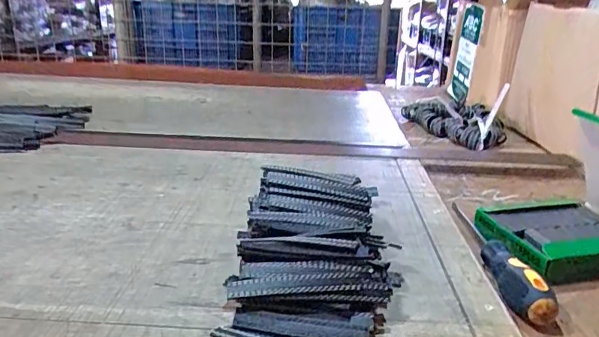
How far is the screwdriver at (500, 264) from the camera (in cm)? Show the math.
Edges: (452, 207), (558, 313)
Physical span parallel to the image plane ≈ 13.8 cm
Span in the image = √((558 - 452)² + (313 - 207)²) = 150 px
Focal length ≈ 470 px
Distance = focal length × physical span / span in the image = 470 × 13.8 / 150 = 43.2 cm
